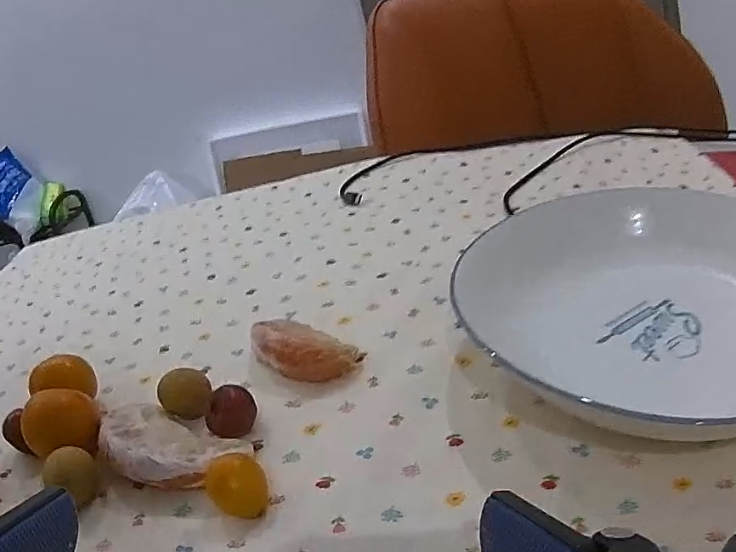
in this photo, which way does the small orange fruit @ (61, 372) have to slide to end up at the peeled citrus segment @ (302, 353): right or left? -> Right.
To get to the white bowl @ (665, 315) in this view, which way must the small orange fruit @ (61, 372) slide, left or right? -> Right.
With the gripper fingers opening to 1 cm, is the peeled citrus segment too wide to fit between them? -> Yes.
